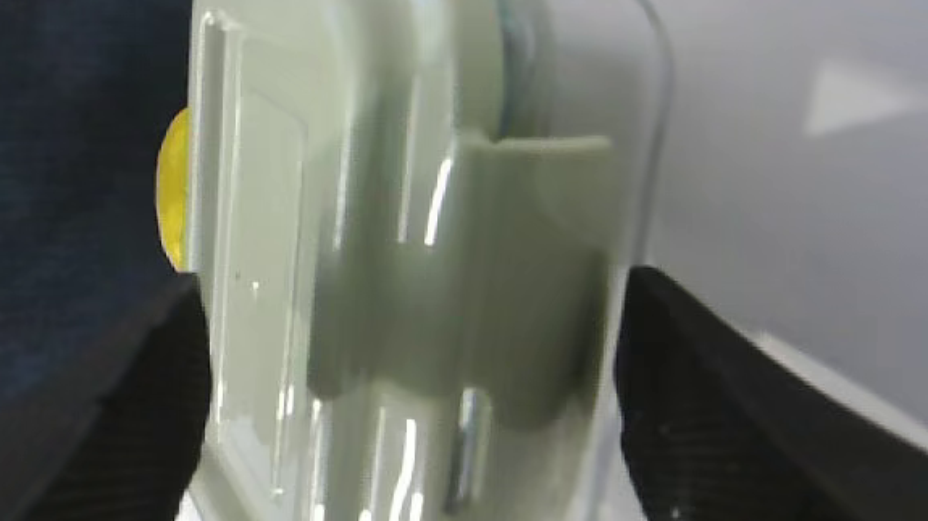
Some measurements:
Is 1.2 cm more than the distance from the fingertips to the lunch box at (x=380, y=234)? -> no
